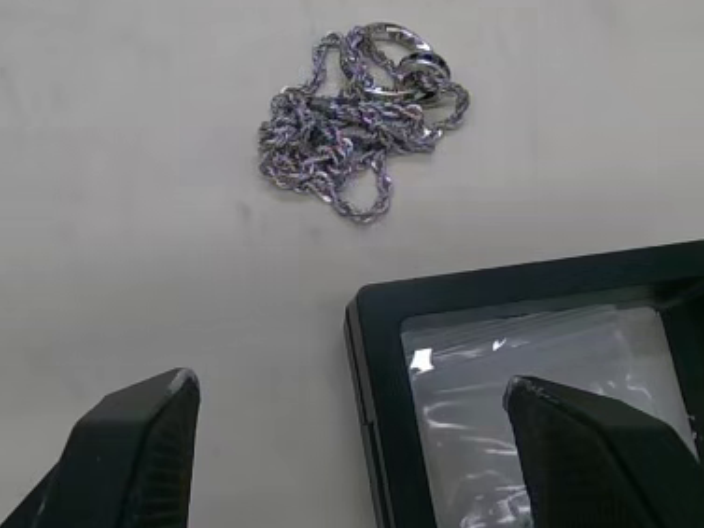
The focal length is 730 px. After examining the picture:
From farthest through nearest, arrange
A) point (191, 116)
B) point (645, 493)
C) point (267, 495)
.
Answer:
point (191, 116) > point (267, 495) > point (645, 493)

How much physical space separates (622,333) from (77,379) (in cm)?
10.0

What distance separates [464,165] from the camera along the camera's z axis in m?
0.15

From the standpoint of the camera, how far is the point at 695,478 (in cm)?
7.0

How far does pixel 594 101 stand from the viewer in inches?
6.24

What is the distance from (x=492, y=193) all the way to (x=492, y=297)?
0.03 m

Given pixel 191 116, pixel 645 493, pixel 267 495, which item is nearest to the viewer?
pixel 645 493

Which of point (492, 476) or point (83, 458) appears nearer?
point (83, 458)

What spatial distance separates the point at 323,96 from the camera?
152mm

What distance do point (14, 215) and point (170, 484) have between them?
0.241 ft

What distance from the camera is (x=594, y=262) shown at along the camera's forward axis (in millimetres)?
131

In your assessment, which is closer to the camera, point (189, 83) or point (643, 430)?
point (643, 430)

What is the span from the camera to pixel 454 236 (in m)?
0.15

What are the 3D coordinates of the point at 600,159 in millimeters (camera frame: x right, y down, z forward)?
(50, -21, 154)

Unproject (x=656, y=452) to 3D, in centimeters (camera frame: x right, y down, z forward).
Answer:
(3.0, 1.9, 7.4)

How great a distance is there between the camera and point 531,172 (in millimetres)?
152

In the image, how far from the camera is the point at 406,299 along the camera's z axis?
4.96 inches

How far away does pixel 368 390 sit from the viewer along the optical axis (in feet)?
0.40

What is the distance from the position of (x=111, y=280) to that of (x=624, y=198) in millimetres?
102

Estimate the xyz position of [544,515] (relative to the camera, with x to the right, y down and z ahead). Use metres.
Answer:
(0.028, 0.036, 0.104)

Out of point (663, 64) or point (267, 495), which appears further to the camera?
point (663, 64)

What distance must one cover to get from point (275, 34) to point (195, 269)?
0.176 feet

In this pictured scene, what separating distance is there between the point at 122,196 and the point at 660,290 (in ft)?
0.33
